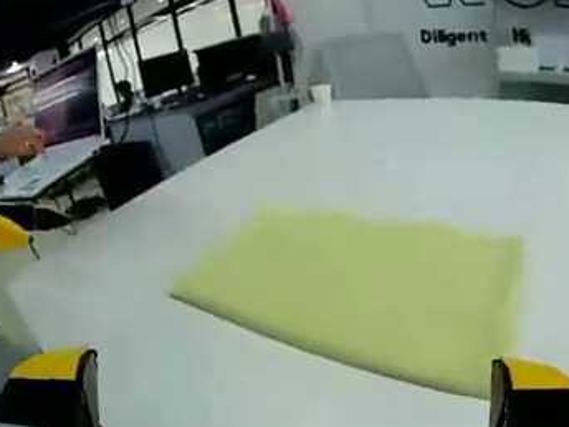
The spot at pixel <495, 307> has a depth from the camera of 27.2 cm.
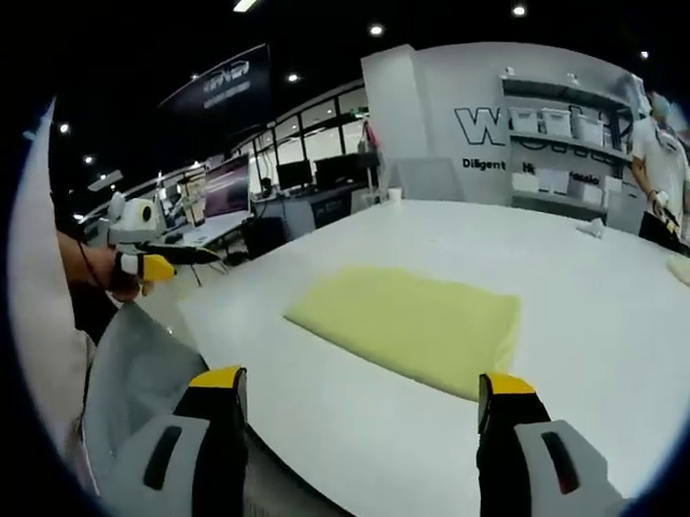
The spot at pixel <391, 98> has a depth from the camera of 217.4 cm.
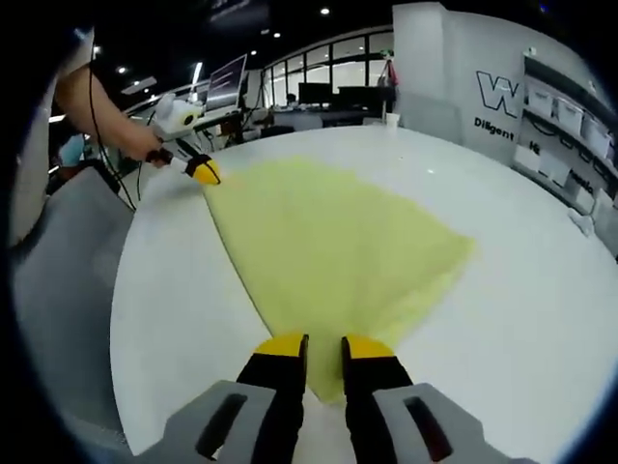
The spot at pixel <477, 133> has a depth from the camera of 161.2 cm.
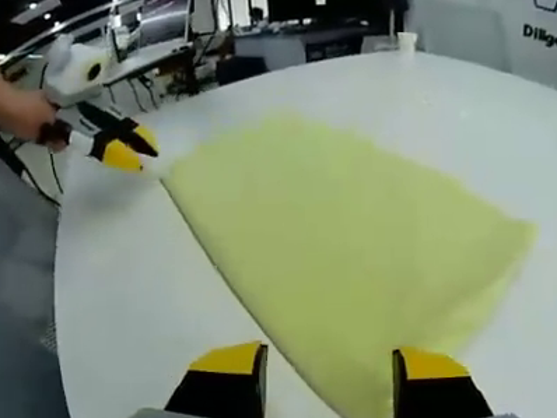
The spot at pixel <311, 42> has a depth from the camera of 204.5 cm.
